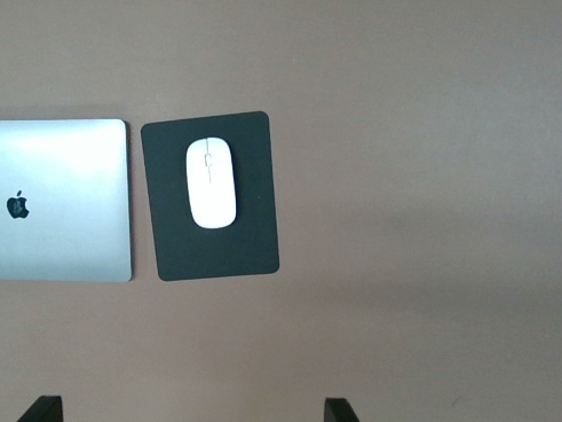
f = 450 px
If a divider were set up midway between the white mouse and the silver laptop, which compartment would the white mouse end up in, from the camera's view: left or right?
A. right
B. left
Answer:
A
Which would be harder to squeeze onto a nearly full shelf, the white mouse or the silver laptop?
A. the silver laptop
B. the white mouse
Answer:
A
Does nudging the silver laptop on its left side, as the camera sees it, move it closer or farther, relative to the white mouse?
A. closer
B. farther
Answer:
A
